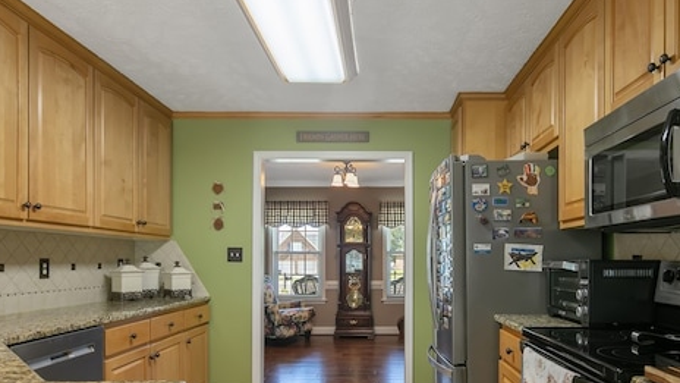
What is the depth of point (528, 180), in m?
2.302
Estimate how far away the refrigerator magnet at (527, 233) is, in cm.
229.5
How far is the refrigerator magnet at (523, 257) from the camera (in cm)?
229.5
